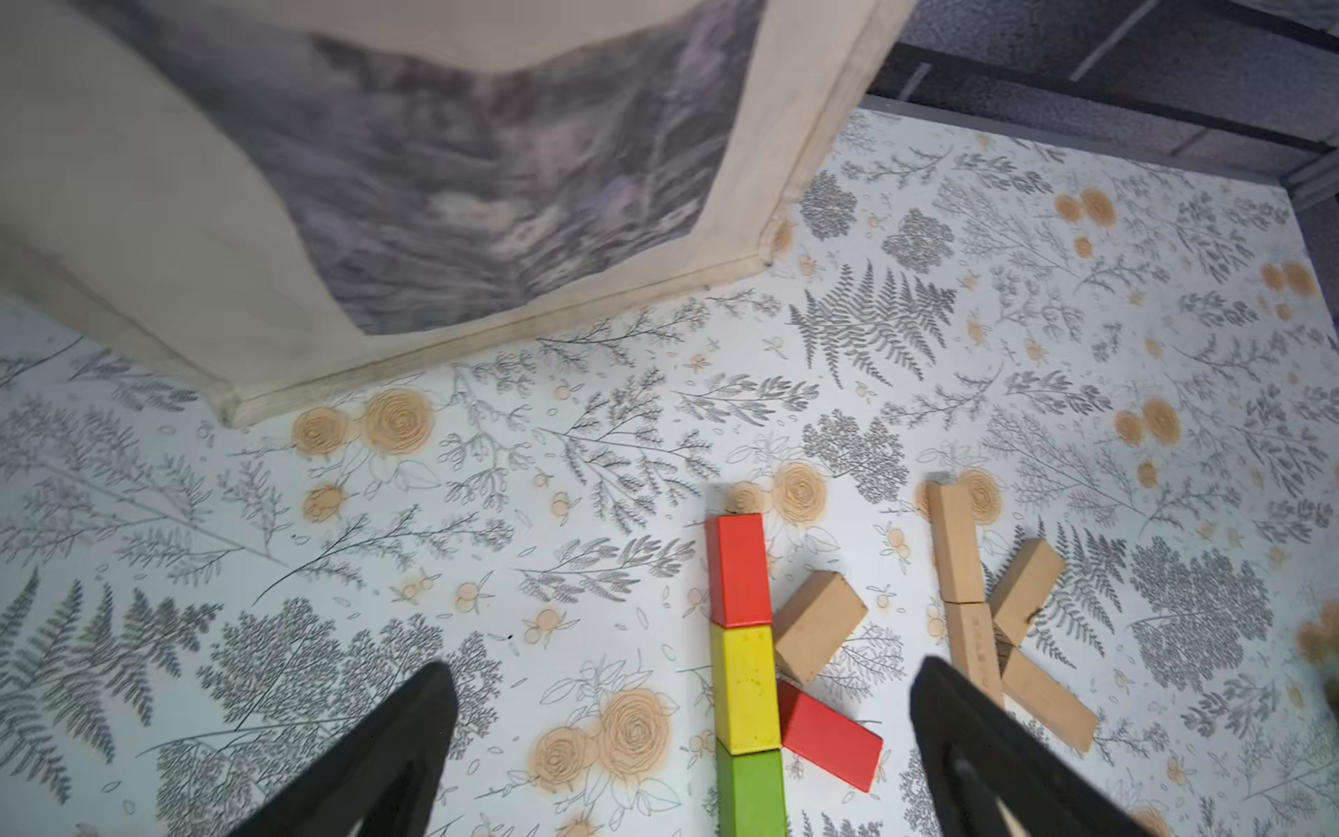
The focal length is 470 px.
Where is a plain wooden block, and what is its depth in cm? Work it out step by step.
Location: (816, 620)
Edges: (778, 666), (848, 584)
Apparent size = sqrt((848 - 778)^2 + (666 - 584)^2) = 108 px
True size ≈ 6.3 cm
Distance = focal length * true size / apparent size = 470 * 6.3 / 108 = 27.4 cm
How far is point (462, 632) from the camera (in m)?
0.264
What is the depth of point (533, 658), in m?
0.268
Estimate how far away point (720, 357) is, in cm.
33.7
